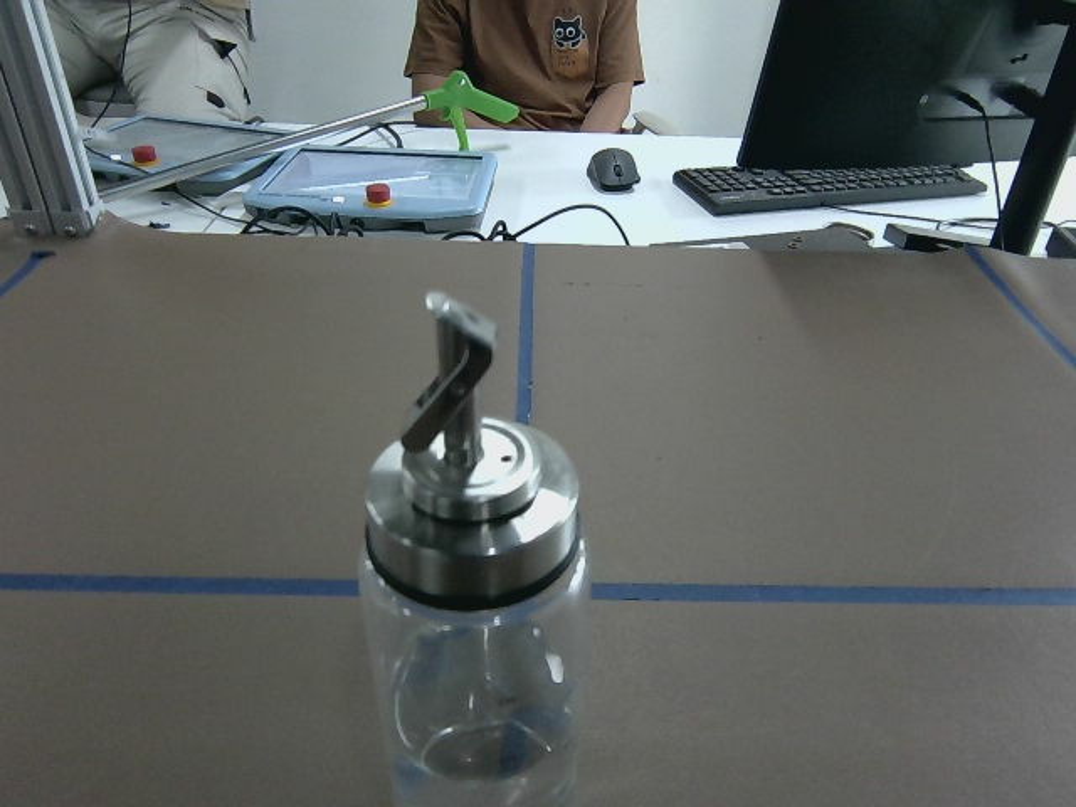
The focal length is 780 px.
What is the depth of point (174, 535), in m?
0.393
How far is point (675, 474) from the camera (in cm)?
44.6
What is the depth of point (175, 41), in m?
1.424
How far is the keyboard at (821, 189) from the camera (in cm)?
118.2
